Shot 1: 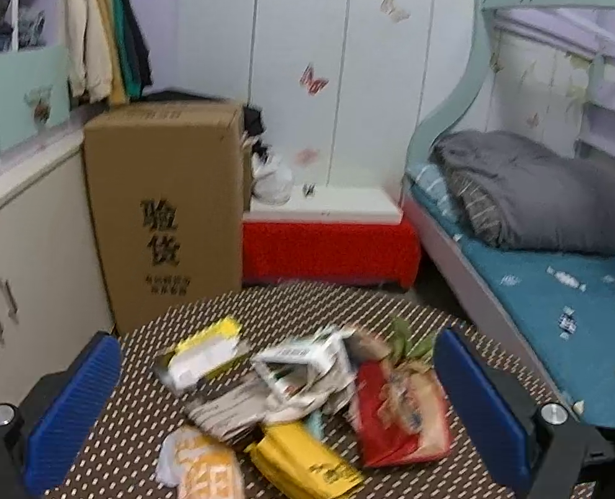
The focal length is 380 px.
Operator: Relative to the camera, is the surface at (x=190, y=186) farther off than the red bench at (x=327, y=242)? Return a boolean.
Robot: False
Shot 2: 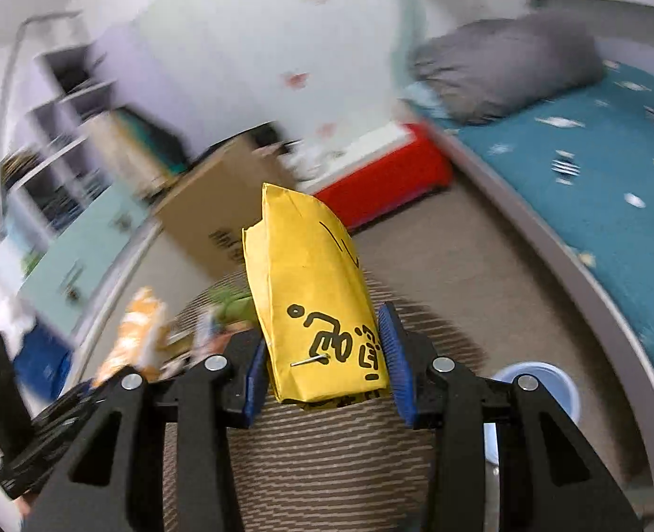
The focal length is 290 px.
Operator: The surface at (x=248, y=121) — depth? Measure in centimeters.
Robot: Around 151.0 cm.
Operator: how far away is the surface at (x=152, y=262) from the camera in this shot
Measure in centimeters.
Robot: Around 104.1 cm.
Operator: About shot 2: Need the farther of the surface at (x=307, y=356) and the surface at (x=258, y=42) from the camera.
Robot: The surface at (x=258, y=42).
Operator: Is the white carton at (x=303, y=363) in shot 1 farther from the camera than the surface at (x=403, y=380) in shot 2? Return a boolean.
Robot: True
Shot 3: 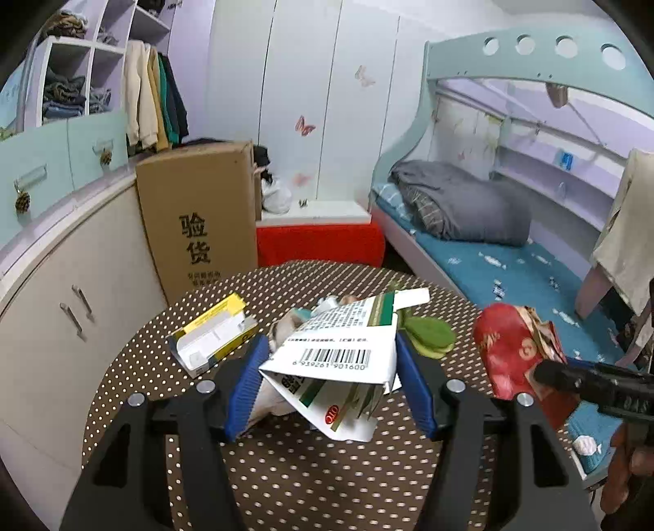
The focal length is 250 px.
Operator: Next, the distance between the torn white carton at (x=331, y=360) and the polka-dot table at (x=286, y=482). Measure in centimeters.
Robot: Around 14.9 cm.
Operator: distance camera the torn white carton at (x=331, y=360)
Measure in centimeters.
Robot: Around 9.8 cm.
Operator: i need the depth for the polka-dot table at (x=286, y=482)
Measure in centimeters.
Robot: Around 15.0 cm.
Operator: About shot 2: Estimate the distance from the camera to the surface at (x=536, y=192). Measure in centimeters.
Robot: Around 61.0 cm.
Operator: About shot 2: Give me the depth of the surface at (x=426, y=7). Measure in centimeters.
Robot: Around 106.3 cm.
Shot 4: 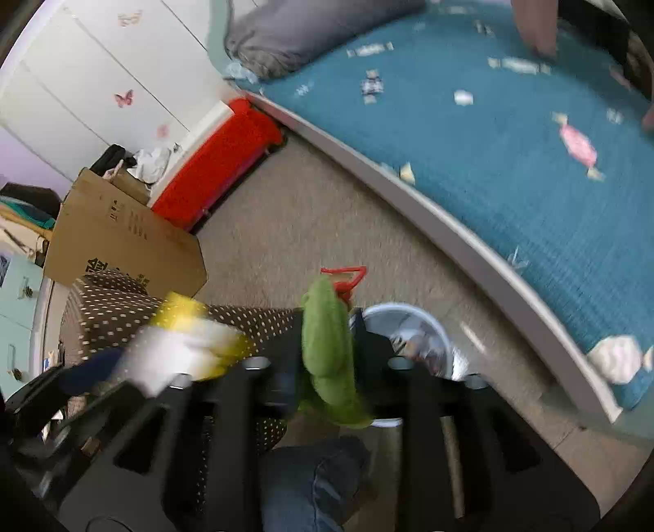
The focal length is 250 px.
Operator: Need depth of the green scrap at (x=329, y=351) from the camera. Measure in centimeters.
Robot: Around 7.8 cm.
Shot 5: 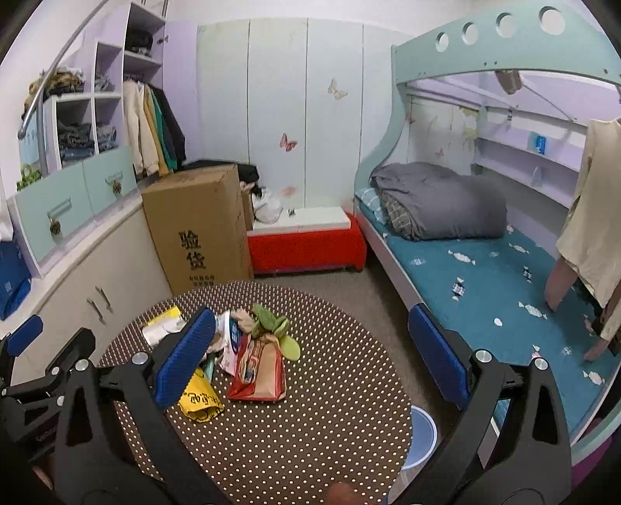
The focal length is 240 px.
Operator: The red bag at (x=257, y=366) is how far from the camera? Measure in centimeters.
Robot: Around 30.1 cm.
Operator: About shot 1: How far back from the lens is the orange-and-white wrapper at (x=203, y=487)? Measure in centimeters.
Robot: Around 24.4 cm.
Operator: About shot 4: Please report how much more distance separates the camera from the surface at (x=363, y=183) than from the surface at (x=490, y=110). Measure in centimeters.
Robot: Around 63.0 cm.
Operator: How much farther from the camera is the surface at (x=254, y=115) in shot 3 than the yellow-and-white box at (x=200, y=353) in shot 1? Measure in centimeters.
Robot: 87.9 cm.
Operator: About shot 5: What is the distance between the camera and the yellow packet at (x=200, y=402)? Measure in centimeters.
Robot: Around 24.1 cm.
